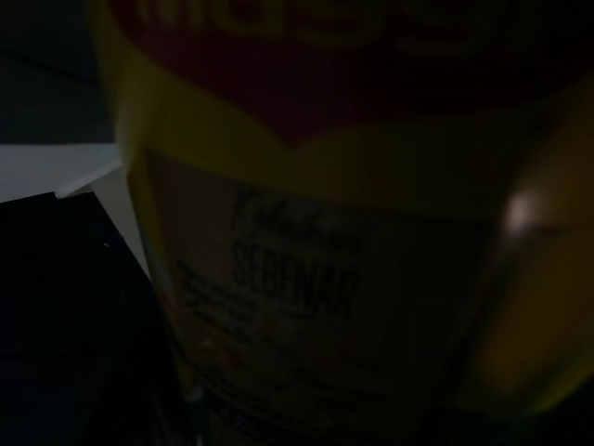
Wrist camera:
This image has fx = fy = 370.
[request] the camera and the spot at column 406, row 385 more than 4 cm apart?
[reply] yes
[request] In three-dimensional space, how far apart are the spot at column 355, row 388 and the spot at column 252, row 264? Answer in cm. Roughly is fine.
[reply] approximately 3 cm
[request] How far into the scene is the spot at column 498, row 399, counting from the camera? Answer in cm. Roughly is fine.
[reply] approximately 7 cm
